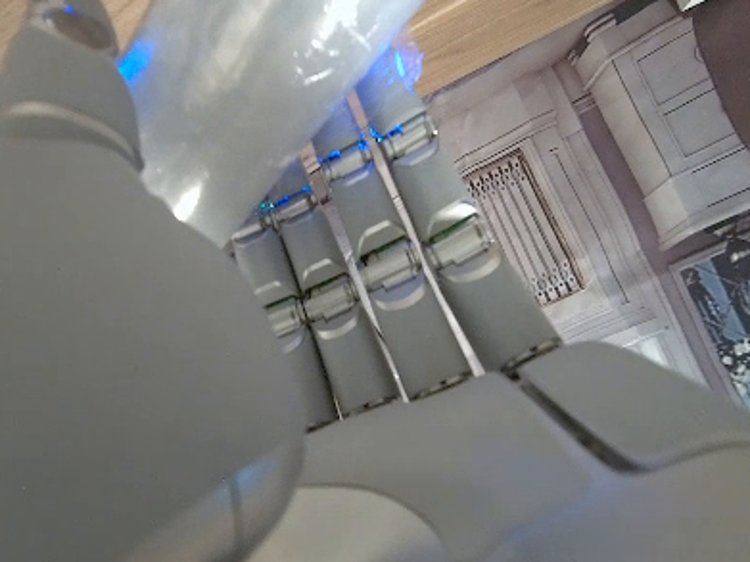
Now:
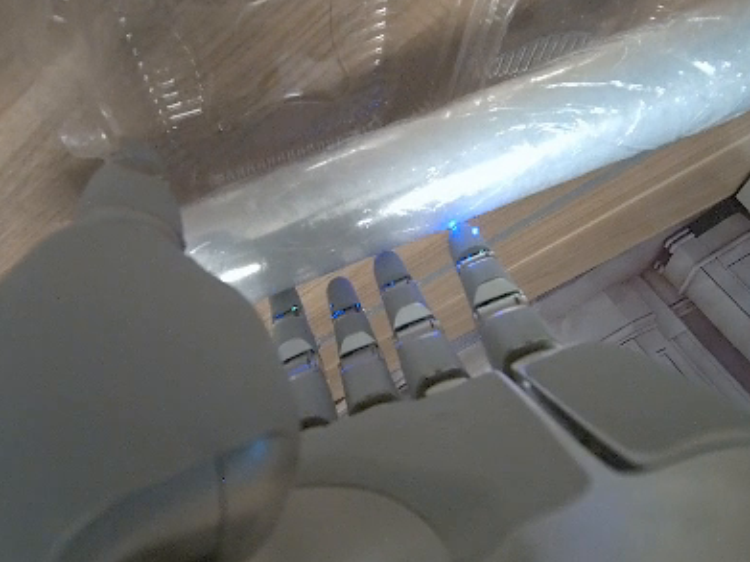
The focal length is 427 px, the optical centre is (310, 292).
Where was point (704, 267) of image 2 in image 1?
[615, 61]
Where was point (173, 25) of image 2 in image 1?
out of view
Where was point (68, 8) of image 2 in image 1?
out of view
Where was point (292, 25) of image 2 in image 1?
out of view
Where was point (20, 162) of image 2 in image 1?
out of view
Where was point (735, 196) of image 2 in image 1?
out of view
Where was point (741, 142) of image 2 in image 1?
out of view
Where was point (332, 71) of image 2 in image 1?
out of view
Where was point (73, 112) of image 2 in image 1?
out of view
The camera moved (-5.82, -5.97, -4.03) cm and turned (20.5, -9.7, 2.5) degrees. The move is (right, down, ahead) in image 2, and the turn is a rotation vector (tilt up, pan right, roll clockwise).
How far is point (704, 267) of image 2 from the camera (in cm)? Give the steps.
In image 1: (615, 61)
Lens distortion: small, but non-square pixels can throw off triangulation
Depth ≈ 54.5 cm
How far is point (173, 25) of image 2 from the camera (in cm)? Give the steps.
In image 1: out of view, so can't triangulate
Depth ≈ 15.2 cm
